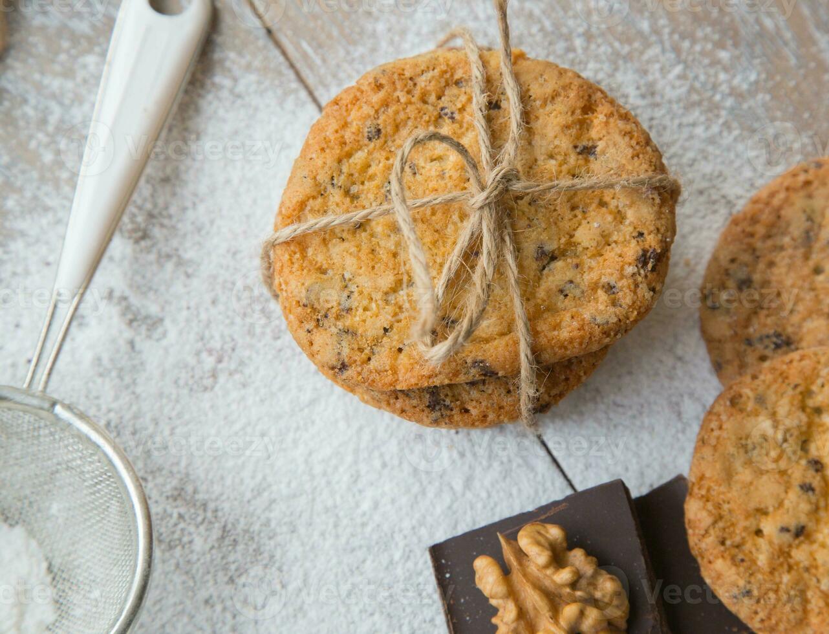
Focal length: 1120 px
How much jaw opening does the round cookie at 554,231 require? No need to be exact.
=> 8 cm
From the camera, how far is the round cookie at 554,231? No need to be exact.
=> 21 cm
